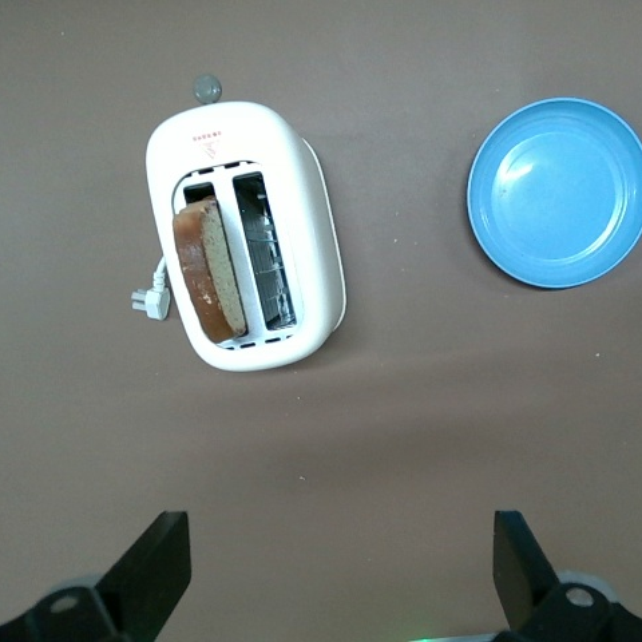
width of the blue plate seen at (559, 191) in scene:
20 cm
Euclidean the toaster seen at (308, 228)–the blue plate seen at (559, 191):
30 cm
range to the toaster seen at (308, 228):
43 cm
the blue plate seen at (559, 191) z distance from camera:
57 cm
